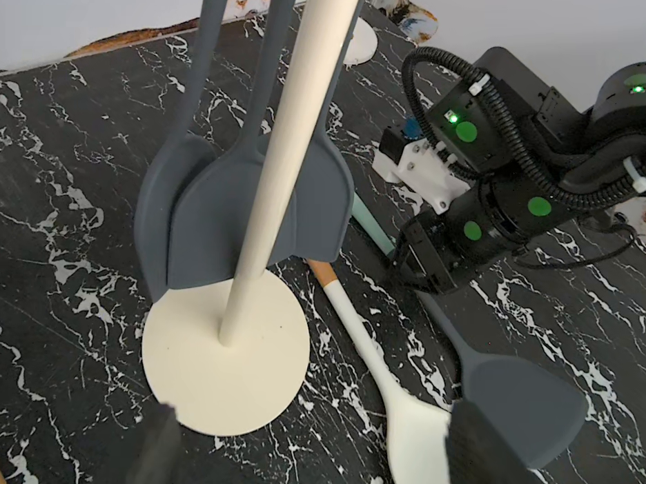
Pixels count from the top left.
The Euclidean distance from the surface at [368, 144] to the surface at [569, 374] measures thirty-two centimetres.
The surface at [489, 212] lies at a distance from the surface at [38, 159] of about forty-one centimetres.
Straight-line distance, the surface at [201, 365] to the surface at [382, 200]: twenty-six centimetres.
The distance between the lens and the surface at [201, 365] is thirty-eight centimetres.
